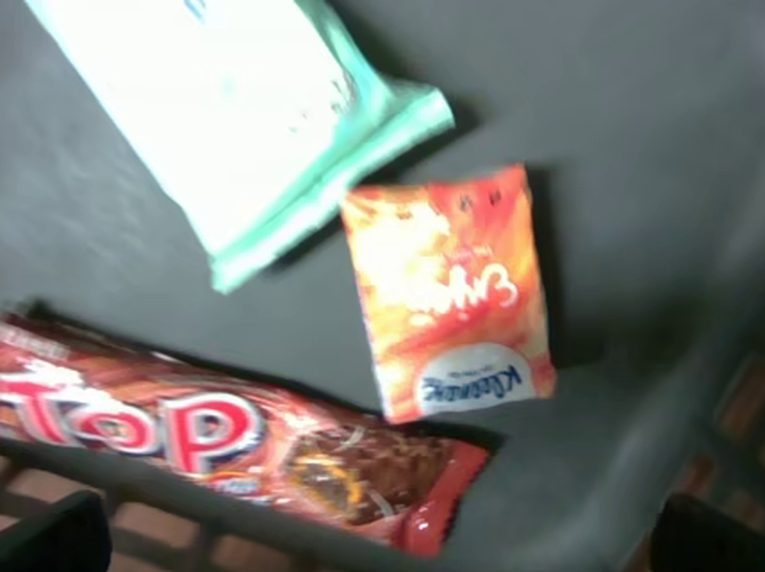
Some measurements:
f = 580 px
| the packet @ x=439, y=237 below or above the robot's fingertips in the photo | Above |
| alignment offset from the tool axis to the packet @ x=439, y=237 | Right: 0.019m / up: 0.020m |
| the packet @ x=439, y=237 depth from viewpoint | 0.167m |
